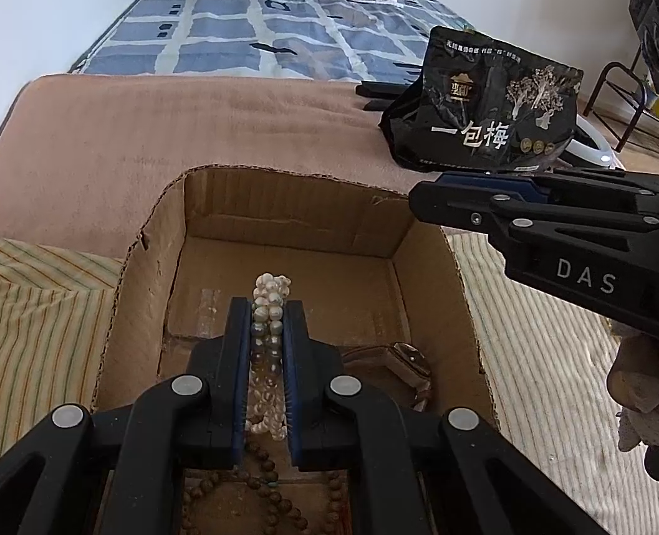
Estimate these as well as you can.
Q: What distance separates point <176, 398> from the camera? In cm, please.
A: The depth is 7.4 cm.
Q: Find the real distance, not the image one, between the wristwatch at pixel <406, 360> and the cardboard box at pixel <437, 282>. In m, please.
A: They're about 0.051 m apart.
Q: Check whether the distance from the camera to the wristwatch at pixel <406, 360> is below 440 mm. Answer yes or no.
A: yes
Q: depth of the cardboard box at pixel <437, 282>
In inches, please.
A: It's 9.1 in away.
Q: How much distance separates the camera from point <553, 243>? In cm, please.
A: 10.0 cm, roughly.
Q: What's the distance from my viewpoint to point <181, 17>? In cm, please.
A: About 60.8 cm.
